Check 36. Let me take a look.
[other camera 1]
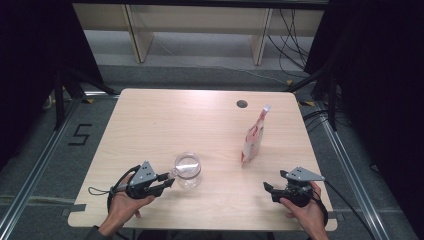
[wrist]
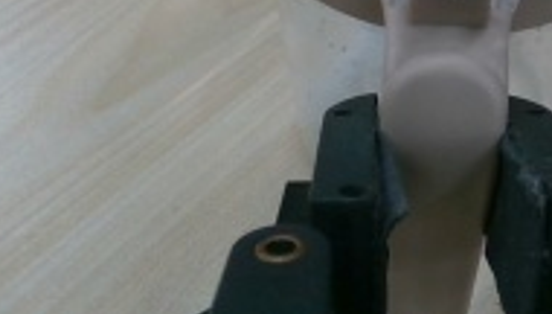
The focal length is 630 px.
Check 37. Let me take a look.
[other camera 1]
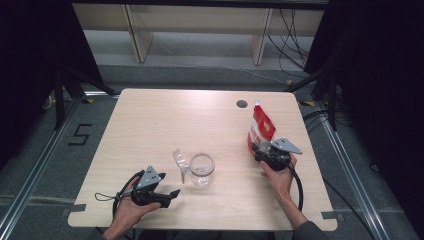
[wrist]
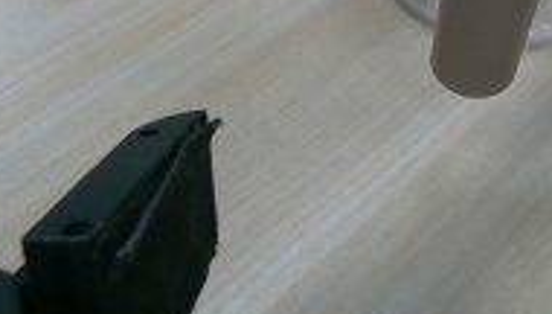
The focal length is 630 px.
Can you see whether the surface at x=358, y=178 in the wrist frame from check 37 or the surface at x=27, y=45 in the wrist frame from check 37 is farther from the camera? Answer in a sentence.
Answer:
The surface at x=27, y=45 in the wrist frame from check 37, it's more distant.
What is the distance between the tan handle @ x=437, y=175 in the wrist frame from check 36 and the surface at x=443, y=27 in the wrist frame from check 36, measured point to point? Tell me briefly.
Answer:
Straight line: 0.8 inches.
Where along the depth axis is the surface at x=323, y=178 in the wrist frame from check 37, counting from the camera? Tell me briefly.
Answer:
Estimated at 5.7 inches.
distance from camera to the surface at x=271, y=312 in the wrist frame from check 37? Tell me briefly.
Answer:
Roughly 5.2 inches from the viewpoint.
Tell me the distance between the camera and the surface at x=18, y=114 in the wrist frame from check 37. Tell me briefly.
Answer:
That's 6.4 inches.
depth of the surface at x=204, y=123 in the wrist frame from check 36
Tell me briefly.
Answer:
It's 7.7 inches away.
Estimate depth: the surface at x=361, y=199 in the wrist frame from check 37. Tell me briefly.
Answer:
Depth: 5.6 inches.
